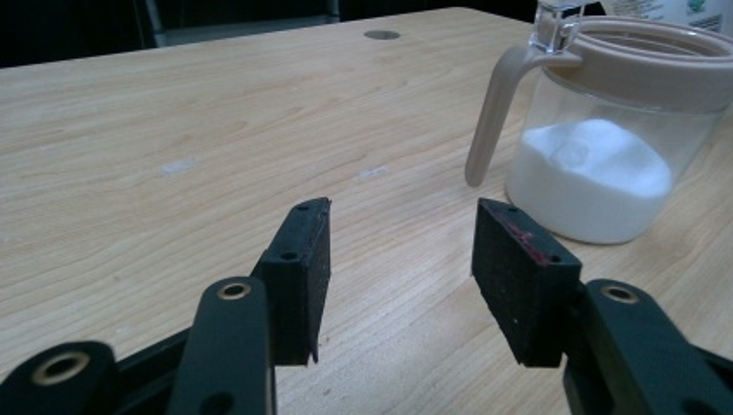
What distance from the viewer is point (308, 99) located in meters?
0.33

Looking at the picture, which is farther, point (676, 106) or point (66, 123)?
point (66, 123)

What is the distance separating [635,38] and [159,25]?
1633mm

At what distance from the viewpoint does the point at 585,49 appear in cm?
15.2

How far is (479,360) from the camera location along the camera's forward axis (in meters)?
0.14

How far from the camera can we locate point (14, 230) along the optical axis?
7.54 inches

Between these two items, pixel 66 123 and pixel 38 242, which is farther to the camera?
pixel 66 123

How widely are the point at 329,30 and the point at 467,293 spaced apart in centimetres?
46.0

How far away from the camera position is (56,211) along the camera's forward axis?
20.4 centimetres

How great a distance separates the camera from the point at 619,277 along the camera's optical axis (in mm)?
178

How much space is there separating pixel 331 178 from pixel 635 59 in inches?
6.35

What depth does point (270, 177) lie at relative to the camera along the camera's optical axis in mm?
236

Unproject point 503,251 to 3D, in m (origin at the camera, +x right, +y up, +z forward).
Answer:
(0.031, -0.010, 0.085)

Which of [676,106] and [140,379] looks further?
[676,106]

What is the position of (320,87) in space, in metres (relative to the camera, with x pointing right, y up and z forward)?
(-0.044, 0.114, 0.353)

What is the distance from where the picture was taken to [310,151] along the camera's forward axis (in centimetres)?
26.2

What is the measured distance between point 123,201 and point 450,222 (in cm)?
18.5
